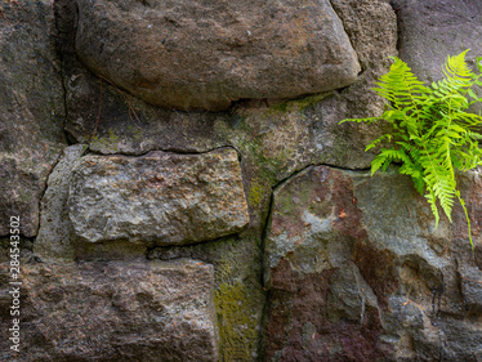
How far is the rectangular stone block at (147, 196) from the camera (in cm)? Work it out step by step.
Opposite edges: (68, 203), (246, 195)
Actual size ≈ 27.9 cm
Apparent size = sqrt((246 - 68)^2 + (203 - 195)^2) = 178 px
Focal length ≈ 870 px
Distance from the camera = focal length * actual size / apparent size = 870 * 27.9 / 178 = 136.4 cm
